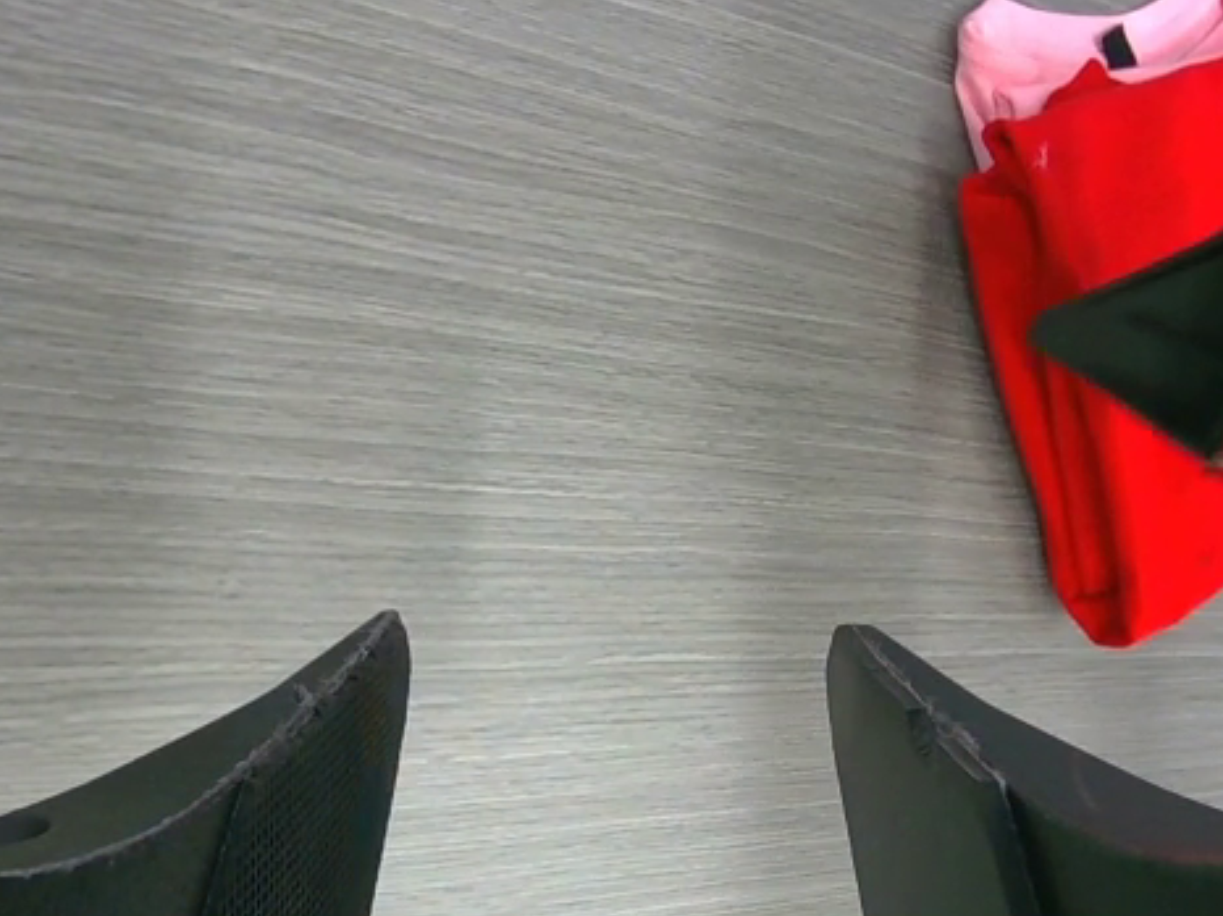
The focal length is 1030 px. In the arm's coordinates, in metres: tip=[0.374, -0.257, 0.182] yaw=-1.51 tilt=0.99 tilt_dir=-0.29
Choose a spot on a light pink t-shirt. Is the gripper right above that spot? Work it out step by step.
Light pink t-shirt: pixel (1024, 53)
Spot straight below the gripper: (364, 598)
Error right in the image ≈ 0.247 m
Error up in the image ≈ 0.207 m
Image right, in the arm's axes = (cos(yaw), sin(yaw)) = (cos(-1.51), sin(-1.51)) = (0.061, -0.998)
Image up, in the arm's axes = (-sin(yaw), cos(yaw)) = (0.998, 0.061)
Move = error right × image right + error up × image up = 0.247 × (0.061, -0.998) + 0.207 × (0.998, 0.061) = (0.222, -0.234) m
Target = tip + move = (0.374, -0.257) + (0.222, -0.234) = (0.596, -0.491) m
Length of the move = √(0.222² + (-0.234)²) = 0.323 m
Lined up (within 0.02 m)? 0.323 ≥ 0.02, so no
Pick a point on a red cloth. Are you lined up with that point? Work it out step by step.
Red cloth: pixel (1106, 185)
Spot straight below the gripper: (364, 598)
Error right in the image ≈ 0.243 m
Error up in the image ≈ 0.142 m
Image right, in the arm's axes = (cos(yaw), sin(yaw)) = (cos(-1.51), sin(-1.51)) = (0.061, -0.998)
Image up, in the arm's axes = (-sin(yaw), cos(yaw)) = (0.998, 0.061)
Move = error right × image right + error up × image up = 0.243 × (0.061, -0.998) + 0.142 × (0.998, 0.061) = (0.157, -0.234) m
Target = tip + move = (0.374, -0.257) + (0.157, -0.234) = (0.531, -0.491) m
Length of the move = √(0.157² + (-0.234)²) = 0.282 m
Lined up (within 0.02 m)? 0.282 ≥ 0.02, so no
